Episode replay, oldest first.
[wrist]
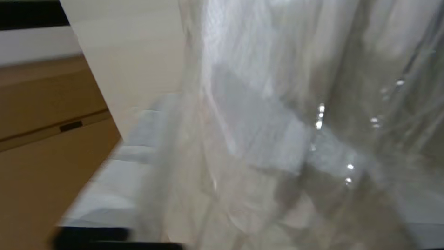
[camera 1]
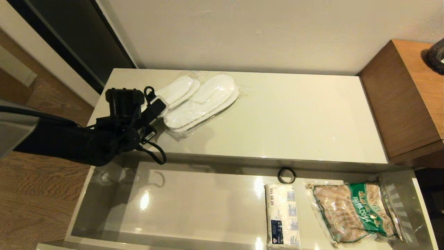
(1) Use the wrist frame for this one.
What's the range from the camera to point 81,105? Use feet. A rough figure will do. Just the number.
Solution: 5
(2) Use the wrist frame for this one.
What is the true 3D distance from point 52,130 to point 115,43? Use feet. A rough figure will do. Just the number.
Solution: 4
